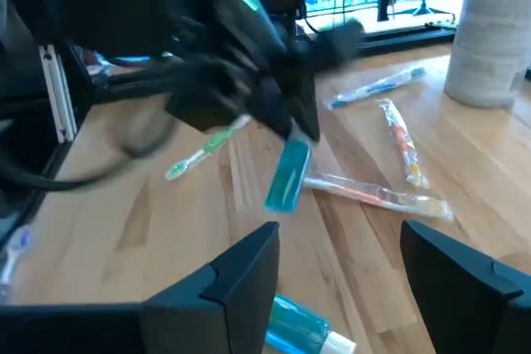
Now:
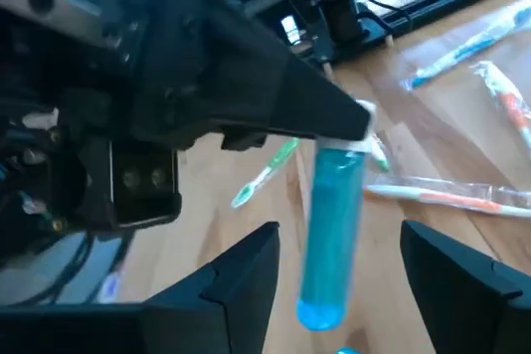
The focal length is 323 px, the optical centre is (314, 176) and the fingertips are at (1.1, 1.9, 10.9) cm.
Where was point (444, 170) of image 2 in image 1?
[348, 172]
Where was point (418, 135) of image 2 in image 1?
[332, 144]
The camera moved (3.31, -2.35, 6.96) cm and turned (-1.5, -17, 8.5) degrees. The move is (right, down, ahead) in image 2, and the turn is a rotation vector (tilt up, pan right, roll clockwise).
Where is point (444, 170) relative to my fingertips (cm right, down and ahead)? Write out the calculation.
In image 1: (348, 172)
Lens distortion: small
Corrected for the turn = (348, 172) rotated by (1.5, 17, -8.5) degrees = (449, 150)
Disparity in y = 150 − 170 = -20 px
Pixels from centre = 150 − 176 = -26 px
Depth = (focal length × move down − pixels from centre × move ahead) / disparity = (323 × (-2.35) − (-26) × 6.96) / (-20) = (-759.05 − (-180.96)) / (-20) = -578.09 / (-20) = 28.9 cm
Right of the camera = (x − centre x) × depth / focal length = (444 − 314) × 28.9 / 323 = 11.6 cm
Down from the camera = (y − centre y) × depth / focal length = (170 − 176) × 28.9 / 323 = -0.5 cm
Offset = (right, down, depth) − fingertips = (11.6, -0.5, 28.9) − (1.1, 1.9, 10.9) = (10.5, -2.4, 18.0) cm
Between the fingers? no
